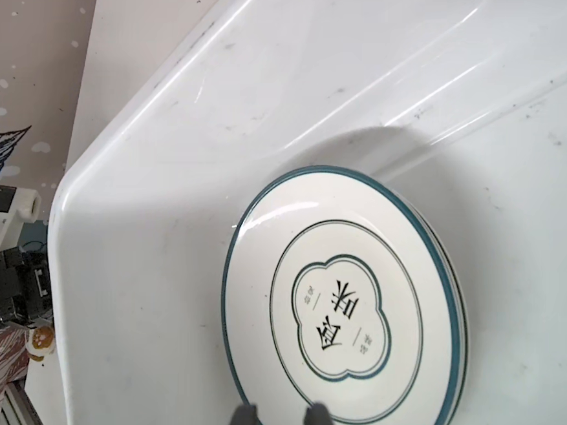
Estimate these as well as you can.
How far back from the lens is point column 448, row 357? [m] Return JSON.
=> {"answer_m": 0.230}
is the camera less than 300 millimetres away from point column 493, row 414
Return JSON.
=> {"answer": true}
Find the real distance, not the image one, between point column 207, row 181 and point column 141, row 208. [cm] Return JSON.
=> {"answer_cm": 5.2}
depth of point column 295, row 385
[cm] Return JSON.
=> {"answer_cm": 30.7}
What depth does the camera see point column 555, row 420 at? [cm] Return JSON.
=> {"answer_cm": 22.5}
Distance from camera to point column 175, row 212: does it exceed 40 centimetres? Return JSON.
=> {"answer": false}
